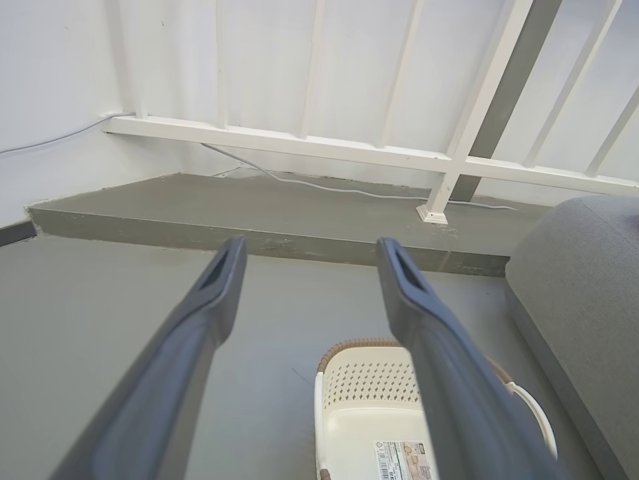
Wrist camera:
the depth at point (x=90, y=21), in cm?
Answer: 58.8
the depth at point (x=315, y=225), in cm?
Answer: 82.9
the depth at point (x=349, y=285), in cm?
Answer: 78.7
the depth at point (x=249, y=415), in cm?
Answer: 52.4
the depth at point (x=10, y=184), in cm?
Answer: 63.9
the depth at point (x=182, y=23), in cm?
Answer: 72.3
